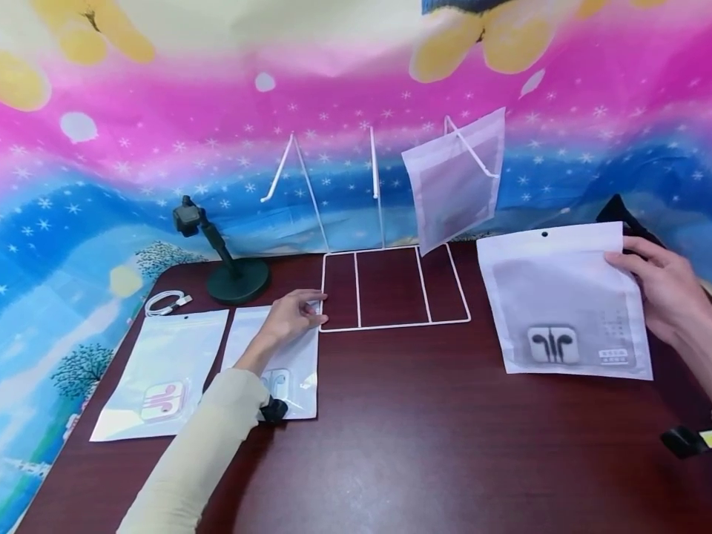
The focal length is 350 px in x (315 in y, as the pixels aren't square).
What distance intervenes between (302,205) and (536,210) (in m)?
0.429

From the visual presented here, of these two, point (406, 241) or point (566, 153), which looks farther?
point (406, 241)

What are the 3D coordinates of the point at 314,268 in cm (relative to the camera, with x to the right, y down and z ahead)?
(-9.0, 0.4, 77.1)

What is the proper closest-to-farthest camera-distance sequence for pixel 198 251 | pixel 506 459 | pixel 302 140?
pixel 506 459
pixel 302 140
pixel 198 251

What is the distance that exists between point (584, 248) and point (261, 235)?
521 millimetres

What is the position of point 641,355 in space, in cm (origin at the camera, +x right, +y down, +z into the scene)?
(34.7, 11.9, 43.7)

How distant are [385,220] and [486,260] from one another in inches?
10.38

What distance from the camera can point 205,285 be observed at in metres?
0.706

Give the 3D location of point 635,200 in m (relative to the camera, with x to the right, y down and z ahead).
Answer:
(0.503, -0.133, 0.648)

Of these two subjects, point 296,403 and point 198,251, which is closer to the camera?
point 296,403

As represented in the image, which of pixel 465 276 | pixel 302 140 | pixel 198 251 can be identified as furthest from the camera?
pixel 198 251

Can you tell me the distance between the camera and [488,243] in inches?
19.18

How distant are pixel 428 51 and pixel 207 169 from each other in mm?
372

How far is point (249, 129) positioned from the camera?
53.0 cm

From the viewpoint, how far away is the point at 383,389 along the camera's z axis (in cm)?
52.5

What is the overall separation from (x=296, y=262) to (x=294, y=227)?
0.113 m

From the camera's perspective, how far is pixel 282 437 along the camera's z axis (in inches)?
19.23

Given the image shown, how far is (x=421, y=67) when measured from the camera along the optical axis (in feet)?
1.451

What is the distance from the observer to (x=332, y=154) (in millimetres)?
585

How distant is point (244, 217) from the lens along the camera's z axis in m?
0.635

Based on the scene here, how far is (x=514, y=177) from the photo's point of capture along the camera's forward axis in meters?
0.623

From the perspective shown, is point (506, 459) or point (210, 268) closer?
point (506, 459)

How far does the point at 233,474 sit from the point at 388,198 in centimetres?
54.2
